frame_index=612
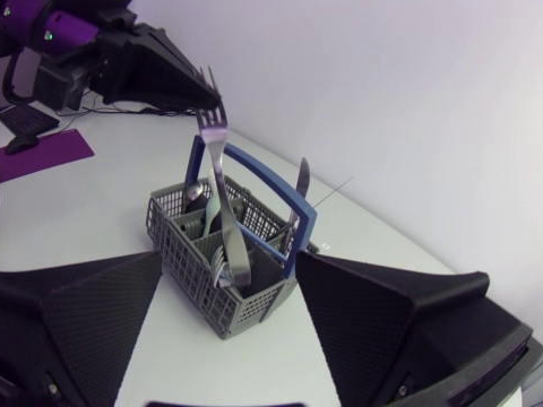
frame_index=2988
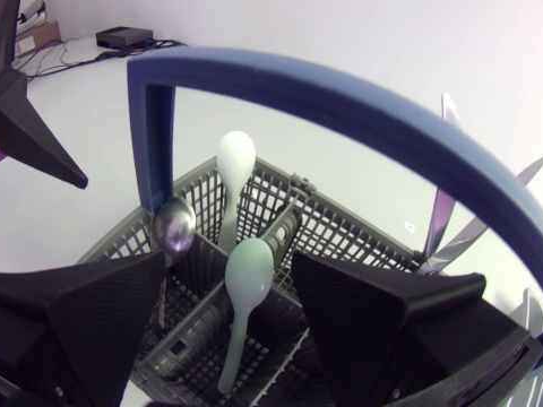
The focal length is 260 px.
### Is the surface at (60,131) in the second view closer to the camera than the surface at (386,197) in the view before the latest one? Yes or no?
Yes

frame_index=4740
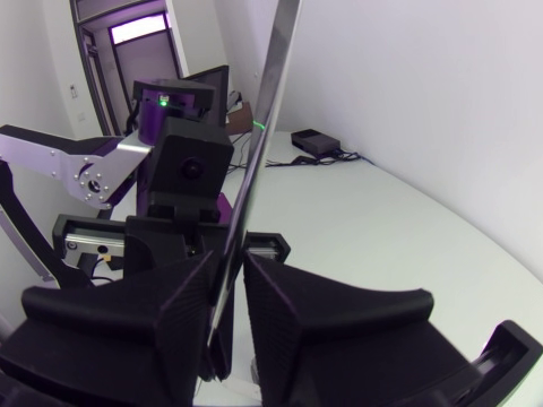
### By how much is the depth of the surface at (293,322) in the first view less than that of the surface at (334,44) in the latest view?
18.4 in

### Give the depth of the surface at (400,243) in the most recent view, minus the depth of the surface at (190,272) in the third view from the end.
9.7 in

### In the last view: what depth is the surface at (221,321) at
4.1 in

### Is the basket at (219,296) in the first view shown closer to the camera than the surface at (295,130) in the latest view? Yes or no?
Yes

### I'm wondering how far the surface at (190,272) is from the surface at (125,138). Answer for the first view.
24.6 in

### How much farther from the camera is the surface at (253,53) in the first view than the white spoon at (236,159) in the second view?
25.6 in

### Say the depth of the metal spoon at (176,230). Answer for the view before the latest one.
5.2 in

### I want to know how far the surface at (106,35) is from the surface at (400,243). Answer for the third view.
187.7 in

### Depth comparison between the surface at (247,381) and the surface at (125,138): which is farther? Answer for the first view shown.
The surface at (125,138)

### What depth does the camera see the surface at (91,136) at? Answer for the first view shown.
26.3 in

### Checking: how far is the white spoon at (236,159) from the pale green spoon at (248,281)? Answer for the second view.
3.4 in

